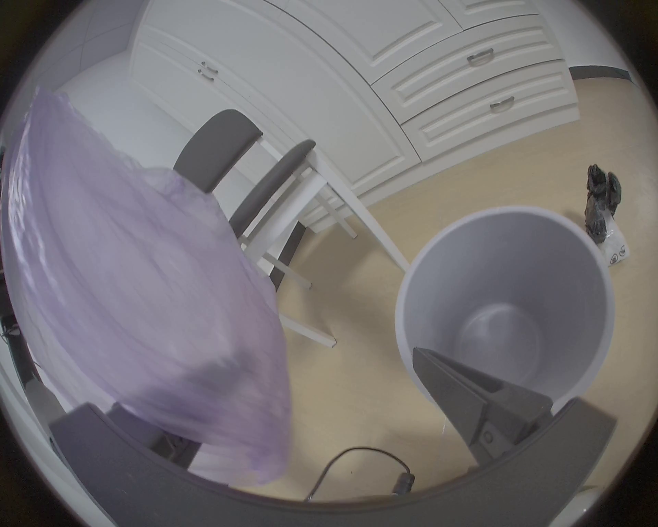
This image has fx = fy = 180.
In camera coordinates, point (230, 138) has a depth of fifty-one centimetres.
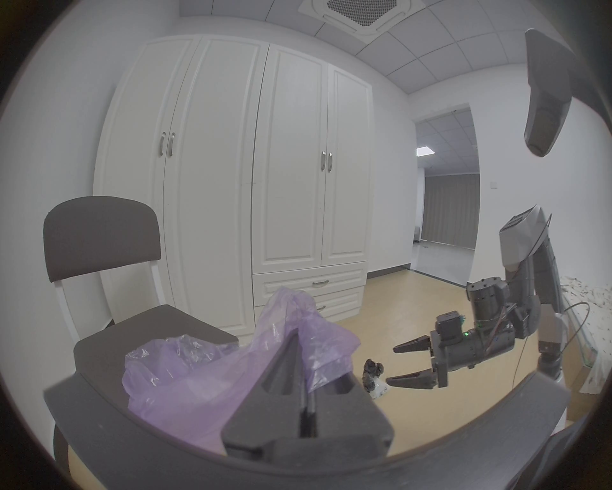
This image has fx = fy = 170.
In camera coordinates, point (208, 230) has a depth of sixty-seven centimetres.
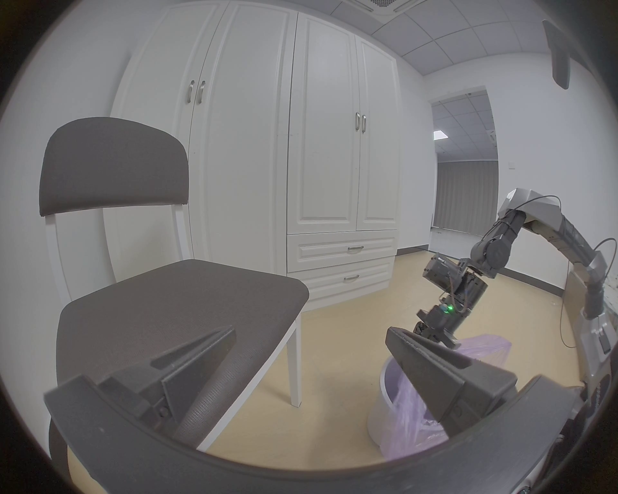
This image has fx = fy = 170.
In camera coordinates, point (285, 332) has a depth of twenty-one centimetres.
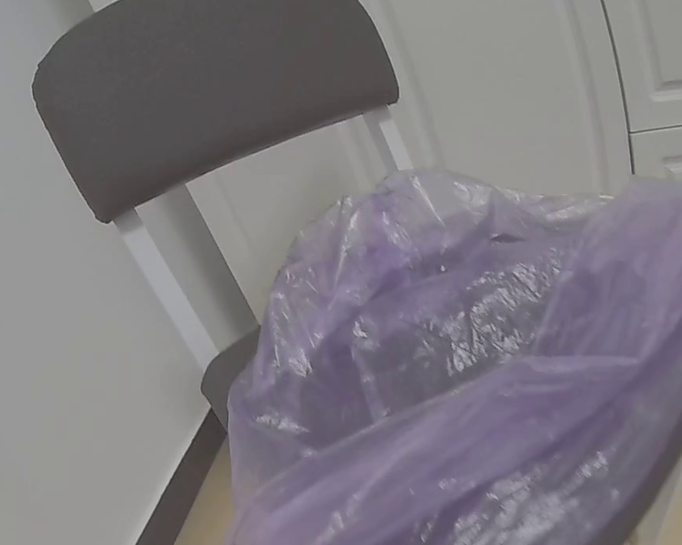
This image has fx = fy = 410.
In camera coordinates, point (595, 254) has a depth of twenty-three centimetres.
